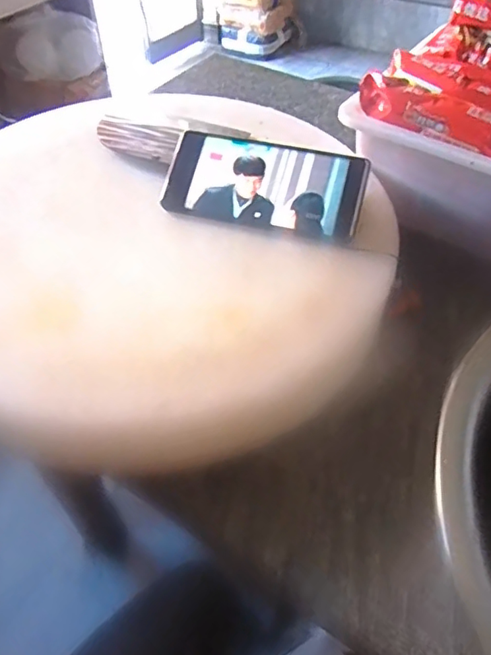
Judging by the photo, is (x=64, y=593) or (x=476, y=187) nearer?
(x=476, y=187)

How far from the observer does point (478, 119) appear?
1.371 feet

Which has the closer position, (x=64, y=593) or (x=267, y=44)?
(x=64, y=593)

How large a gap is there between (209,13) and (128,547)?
2.462 meters

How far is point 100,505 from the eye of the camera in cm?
103.2

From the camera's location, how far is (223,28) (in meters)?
2.504

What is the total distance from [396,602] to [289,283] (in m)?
0.216

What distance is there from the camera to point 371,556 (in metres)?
0.318

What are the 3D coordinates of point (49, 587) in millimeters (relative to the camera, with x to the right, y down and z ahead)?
(-370, 490, 982)

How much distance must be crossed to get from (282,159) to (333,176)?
4.5 cm

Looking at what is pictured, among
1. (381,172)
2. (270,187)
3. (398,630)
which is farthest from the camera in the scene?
(381,172)

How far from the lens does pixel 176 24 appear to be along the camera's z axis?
2.393m

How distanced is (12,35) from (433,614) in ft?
5.027

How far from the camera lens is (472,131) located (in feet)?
1.379

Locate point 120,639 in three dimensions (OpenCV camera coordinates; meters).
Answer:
(-0.127, 0.317, 0.529)

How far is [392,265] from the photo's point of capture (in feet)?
1.328

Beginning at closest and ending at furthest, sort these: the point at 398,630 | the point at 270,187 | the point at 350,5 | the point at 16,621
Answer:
the point at 398,630, the point at 270,187, the point at 16,621, the point at 350,5

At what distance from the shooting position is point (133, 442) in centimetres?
31.7

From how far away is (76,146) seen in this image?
496mm

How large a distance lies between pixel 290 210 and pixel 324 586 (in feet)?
0.886

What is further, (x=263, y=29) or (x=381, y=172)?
(x=263, y=29)

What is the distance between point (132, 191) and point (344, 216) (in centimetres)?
18.5

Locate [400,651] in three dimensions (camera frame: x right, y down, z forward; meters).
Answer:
(0.088, 0.184, 0.296)
